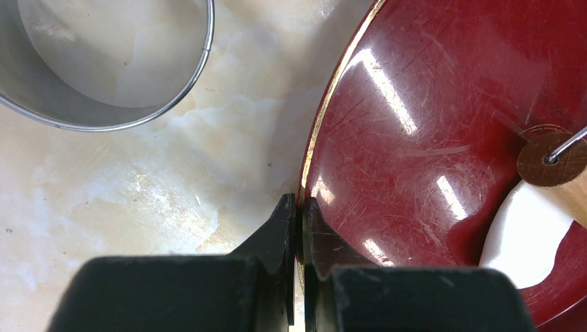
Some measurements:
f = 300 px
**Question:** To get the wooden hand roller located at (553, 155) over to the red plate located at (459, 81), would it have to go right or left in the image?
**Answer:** left

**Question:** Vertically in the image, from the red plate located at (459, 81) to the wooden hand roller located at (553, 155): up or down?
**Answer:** down

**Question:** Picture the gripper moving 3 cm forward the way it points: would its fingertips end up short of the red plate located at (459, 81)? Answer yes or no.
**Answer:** Yes.

